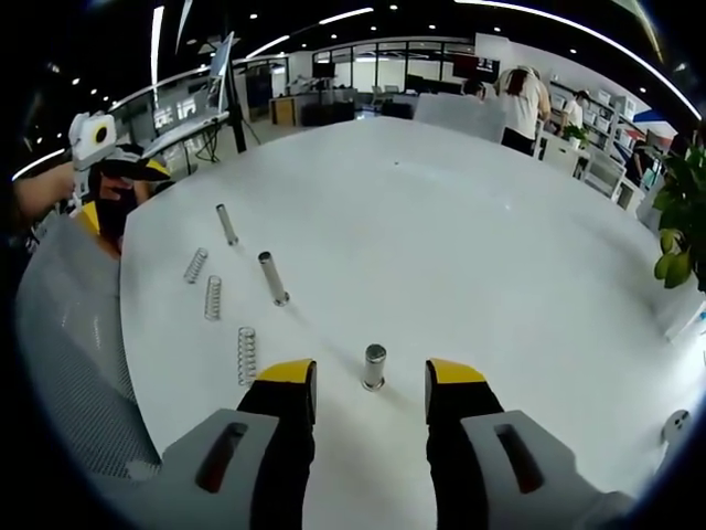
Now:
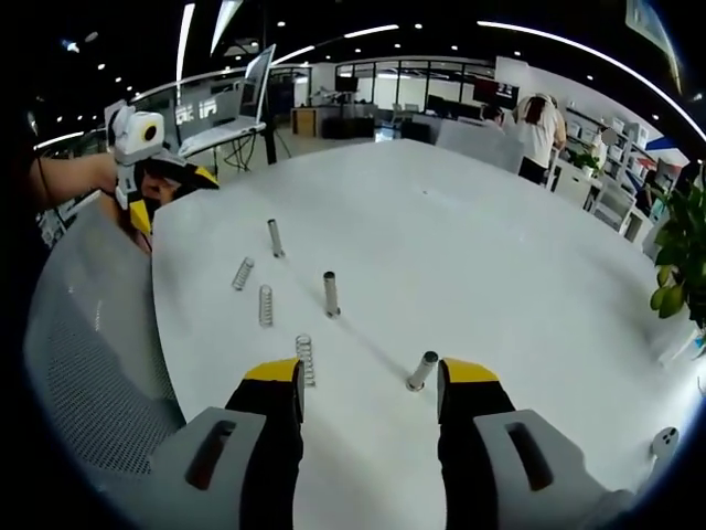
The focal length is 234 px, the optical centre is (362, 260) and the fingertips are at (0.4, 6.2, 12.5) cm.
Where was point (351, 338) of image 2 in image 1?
[301, 328]
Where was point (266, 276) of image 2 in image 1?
[219, 266]
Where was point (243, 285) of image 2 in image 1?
[196, 277]
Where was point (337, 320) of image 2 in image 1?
[286, 308]
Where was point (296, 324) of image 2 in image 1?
[243, 315]
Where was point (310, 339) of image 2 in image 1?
[254, 331]
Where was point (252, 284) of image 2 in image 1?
[204, 275]
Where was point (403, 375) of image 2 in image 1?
[357, 372]
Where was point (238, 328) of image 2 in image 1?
[187, 323]
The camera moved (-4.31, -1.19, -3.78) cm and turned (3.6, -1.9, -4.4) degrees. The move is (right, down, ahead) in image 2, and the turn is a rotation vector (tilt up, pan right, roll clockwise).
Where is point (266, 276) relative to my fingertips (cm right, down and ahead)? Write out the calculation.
In image 1: (219, 266)
Lens distortion: too large to triangulate
Estimated depth ≈ 29.9 cm
Right of the camera ≈ -13.1 cm
Down from the camera ≈ 2.2 cm
Offset = (right, down, depth) − fingertips = (-13.1, 2.2, 29.9) − (0.4, 6.2, 12.5) = (-13.5, -4.0, 17.4) cm
If I closed now, would that point be between the fingertips? no
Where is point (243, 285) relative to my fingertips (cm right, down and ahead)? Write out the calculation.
In image 1: (196, 277)
Lens distortion: too large to triangulate
Estimated depth ≈ 28.1 cm
Right of the camera ≈ -15.9 cm
Down from the camera ≈ 3.3 cm
Offset = (right, down, depth) − fingertips = (-15.9, 3.3, 28.1) − (0.4, 6.2, 12.5) = (-16.3, -2.9, 15.6) cm
If I closed now, would that point be between the fingertips? no
